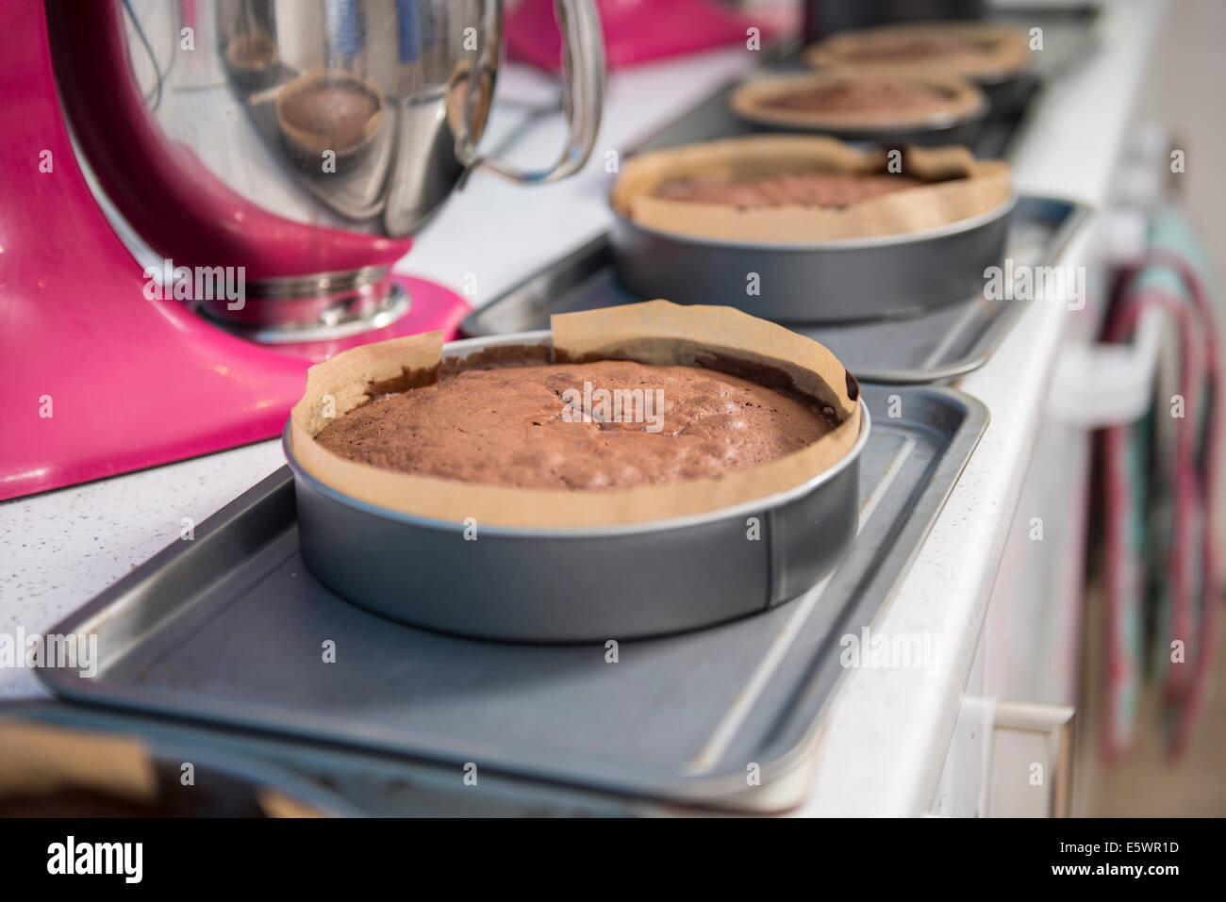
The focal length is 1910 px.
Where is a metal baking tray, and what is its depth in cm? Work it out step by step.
Location: (516, 695)
Edge pixels: (45, 680), (877, 615)
Span in the image = sqrt((877 - 45)^2 + (680 - 615)^2) = 835 px
True span: about 31.8 cm
Distance = focal length * true span / span in the image = 1910 * 31.8 / 835 = 72.7 cm
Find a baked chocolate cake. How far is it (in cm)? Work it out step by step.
Location: (576, 427)
Edge pixels: (315, 437), (830, 423)
Span in the image = sqrt((830 - 315)^2 + (437 - 423)^2) = 515 px
True span: about 22.3 cm
Distance = focal length * true span / span in the image = 1910 * 22.3 / 515 = 82.7 cm
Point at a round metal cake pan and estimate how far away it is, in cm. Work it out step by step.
Location: (579, 558)
Edge pixels: (309, 563), (844, 553)
Span in the image = sqrt((844 - 309)^2 + (563 - 553)^2) = 535 px
True span: about 20.5 cm
Distance = focal length * true span / span in the image = 1910 * 20.5 / 535 = 73.2 cm
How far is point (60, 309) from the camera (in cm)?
89.5
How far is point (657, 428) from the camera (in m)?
0.823
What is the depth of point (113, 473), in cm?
90.8
